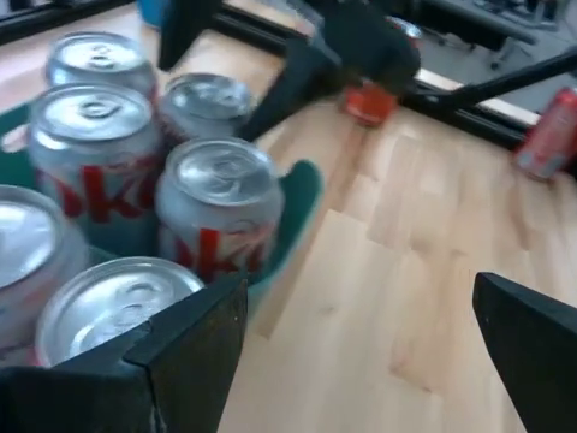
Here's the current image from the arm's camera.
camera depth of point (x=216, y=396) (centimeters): 8.5
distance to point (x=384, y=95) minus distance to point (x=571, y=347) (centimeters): 41.5
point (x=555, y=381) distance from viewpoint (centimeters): 6.9
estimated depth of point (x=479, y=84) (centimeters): 53.7
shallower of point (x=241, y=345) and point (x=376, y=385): point (x=241, y=345)
